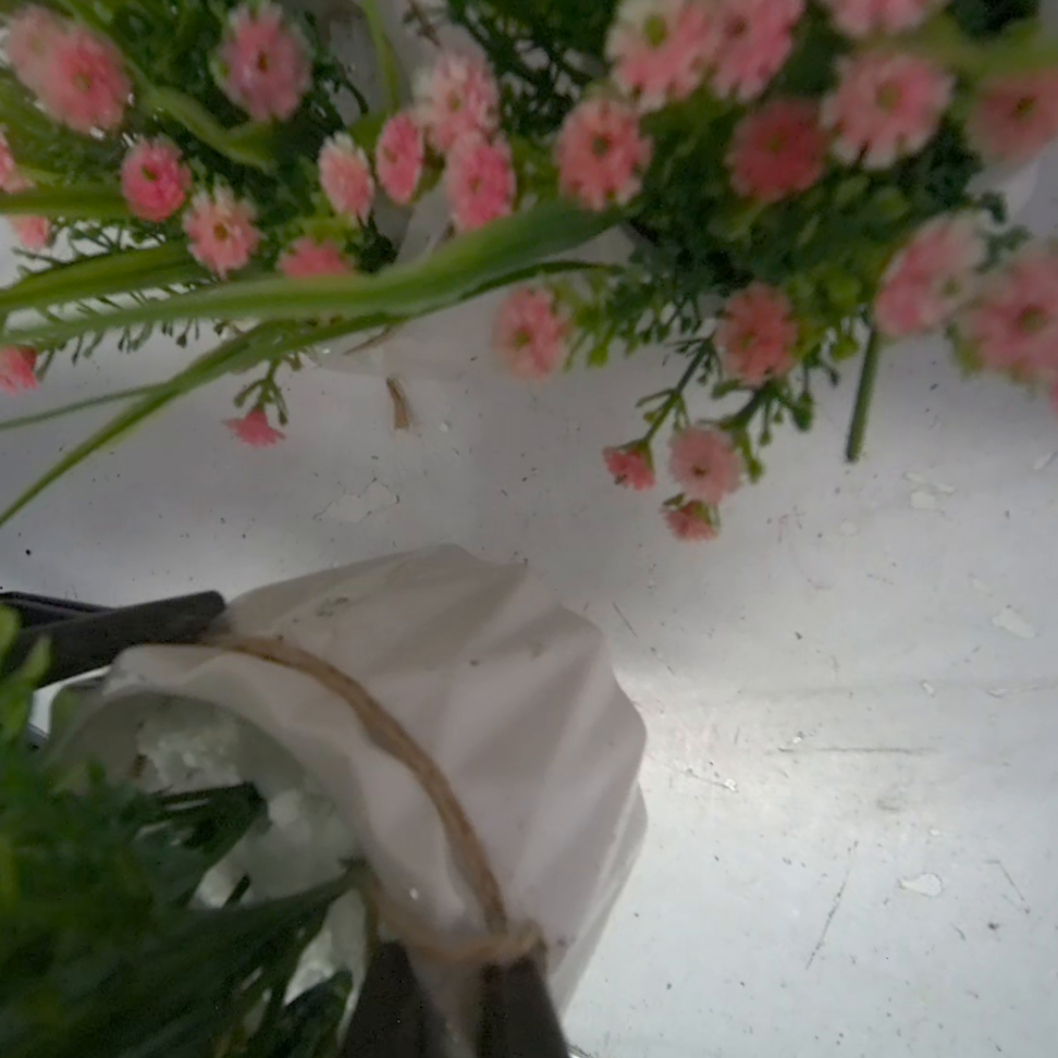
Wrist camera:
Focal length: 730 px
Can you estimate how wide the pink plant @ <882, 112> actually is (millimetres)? ~10 mm
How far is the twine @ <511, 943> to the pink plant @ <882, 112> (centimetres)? ~9.1 cm
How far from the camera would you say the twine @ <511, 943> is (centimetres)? ~8.8 cm
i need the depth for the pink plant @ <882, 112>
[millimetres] ~70 mm
